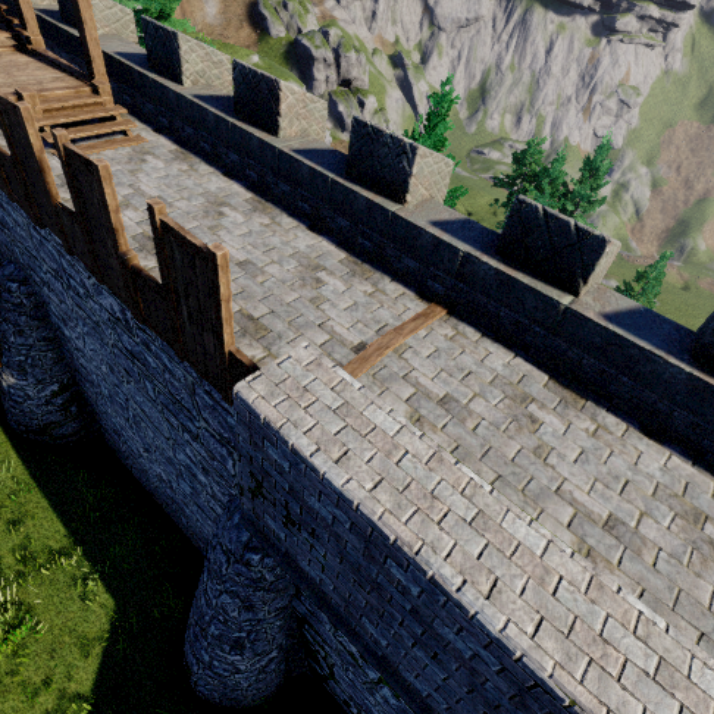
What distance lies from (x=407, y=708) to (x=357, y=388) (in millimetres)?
5371

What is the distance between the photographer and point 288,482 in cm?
466

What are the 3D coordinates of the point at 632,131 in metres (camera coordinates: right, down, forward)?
(45.06, -36.84, 74.05)

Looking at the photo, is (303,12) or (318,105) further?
(303,12)

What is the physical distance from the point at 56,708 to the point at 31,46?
14421 mm

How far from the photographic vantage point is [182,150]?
33.1ft

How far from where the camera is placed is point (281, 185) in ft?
28.9

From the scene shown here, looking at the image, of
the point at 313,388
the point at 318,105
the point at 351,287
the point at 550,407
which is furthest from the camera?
the point at 318,105

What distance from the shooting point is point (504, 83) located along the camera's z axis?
72035mm

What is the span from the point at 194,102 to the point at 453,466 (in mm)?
8967

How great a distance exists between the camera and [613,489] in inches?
215

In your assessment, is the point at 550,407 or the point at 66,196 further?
the point at 66,196

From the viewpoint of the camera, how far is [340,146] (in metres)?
47.8

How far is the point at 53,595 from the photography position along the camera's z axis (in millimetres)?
10744

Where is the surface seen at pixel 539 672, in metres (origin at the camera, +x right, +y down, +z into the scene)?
(1.23, 2.11, 3.19)

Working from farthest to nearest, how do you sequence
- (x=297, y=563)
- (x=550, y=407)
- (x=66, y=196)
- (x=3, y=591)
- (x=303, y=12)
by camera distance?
(x=303, y=12)
(x=3, y=591)
(x=66, y=196)
(x=550, y=407)
(x=297, y=563)

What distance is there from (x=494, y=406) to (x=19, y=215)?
895 centimetres

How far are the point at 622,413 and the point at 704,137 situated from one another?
9461 cm

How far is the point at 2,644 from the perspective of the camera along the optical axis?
32.6 ft

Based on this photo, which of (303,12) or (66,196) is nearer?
(66,196)

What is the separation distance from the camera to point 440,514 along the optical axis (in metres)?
3.85

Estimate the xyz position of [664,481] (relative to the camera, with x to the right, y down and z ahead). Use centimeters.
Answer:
(373, 150, 563)

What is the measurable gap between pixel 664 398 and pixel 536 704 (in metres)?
4.09
